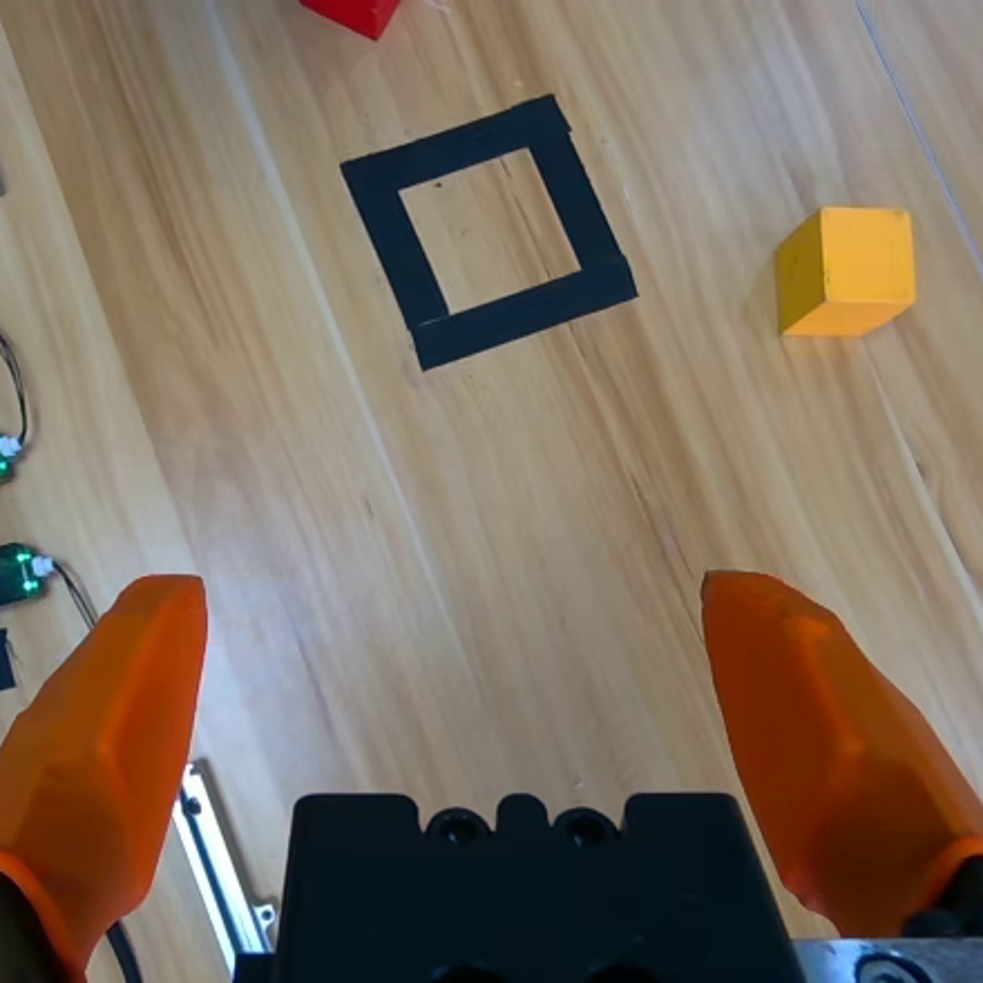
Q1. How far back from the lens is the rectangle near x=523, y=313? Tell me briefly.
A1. Estimated at 0.384 m.

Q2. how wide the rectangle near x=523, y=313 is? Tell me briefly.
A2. That'd be about 0.102 m.

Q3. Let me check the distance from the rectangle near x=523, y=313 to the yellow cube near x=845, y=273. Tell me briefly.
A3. Around 0.131 m.

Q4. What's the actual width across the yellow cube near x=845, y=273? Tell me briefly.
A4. Maybe 0.057 m.

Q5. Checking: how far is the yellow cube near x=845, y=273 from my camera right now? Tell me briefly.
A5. Looks like 0.350 m.

